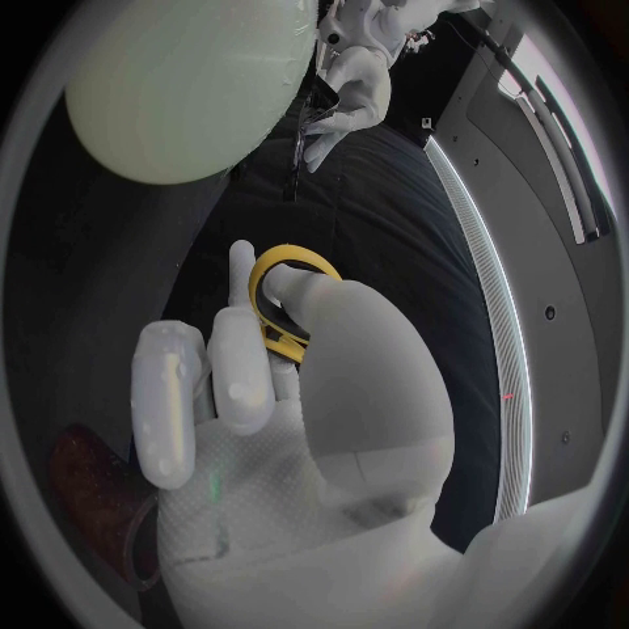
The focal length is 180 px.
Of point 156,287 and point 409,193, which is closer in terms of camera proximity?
point 156,287

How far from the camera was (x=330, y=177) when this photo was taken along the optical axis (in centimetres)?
88.1

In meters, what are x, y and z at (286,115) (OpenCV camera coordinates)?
(-0.186, -1.291, 1.089)

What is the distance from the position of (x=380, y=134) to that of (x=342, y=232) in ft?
4.983

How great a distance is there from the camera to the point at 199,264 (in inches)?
21.16

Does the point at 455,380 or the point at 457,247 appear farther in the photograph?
the point at 457,247

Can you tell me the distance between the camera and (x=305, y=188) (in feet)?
2.623

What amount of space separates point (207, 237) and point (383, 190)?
1.043 m

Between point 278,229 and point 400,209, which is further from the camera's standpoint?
point 400,209

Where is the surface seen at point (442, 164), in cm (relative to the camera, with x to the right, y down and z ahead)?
(157.3, -141.2, 144.6)

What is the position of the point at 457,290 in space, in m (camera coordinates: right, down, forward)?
(0.977, -0.122, 0.914)

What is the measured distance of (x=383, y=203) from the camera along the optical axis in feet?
3.064

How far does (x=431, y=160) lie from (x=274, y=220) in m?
2.313

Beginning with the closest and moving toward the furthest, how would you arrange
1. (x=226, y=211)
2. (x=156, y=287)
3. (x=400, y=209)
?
(x=156, y=287)
(x=226, y=211)
(x=400, y=209)

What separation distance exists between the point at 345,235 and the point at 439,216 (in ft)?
3.436

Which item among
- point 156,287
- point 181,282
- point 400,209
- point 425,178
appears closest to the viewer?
point 156,287

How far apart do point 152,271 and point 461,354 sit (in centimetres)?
124.3

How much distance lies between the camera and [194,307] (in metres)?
0.491

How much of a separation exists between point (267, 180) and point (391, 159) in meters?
1.173

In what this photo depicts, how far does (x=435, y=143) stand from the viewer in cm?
153.2

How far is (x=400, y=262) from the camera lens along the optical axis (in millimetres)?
812

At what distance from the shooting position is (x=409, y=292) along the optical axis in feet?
2.528

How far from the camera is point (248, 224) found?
25.15 inches
